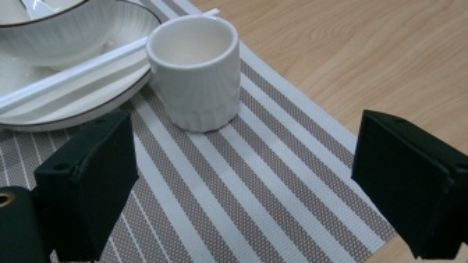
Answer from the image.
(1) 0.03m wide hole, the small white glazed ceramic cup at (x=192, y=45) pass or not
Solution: no
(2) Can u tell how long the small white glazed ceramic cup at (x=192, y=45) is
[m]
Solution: 0.089m
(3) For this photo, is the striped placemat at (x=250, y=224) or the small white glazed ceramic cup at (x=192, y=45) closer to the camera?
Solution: the striped placemat
